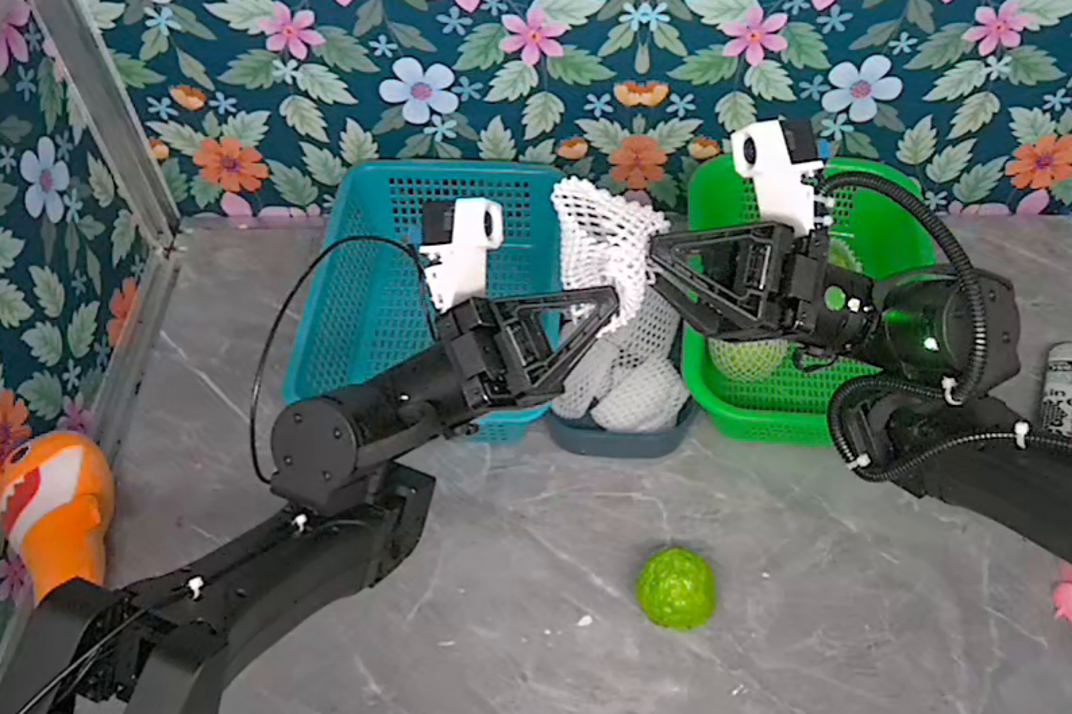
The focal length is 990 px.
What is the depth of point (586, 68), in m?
1.096
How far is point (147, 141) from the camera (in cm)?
116.6
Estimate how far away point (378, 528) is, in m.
0.631
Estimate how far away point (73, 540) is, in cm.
87.9
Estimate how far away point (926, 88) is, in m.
1.121
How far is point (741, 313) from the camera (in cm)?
59.3
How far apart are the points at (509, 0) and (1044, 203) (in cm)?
72.1
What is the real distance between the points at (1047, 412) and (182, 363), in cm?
92.8
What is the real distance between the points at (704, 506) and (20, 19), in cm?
83.7
